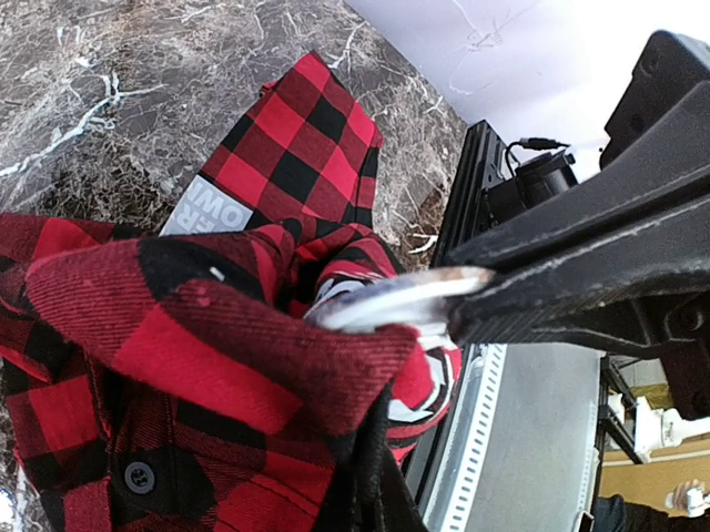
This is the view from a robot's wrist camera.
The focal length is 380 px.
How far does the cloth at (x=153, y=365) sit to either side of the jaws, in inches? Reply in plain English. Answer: 1.7 inches to the left to line up with the cloth at (x=153, y=365).
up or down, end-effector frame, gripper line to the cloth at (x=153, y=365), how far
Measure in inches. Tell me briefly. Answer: Jog 1.6 inches up.
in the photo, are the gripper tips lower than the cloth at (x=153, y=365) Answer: Yes.
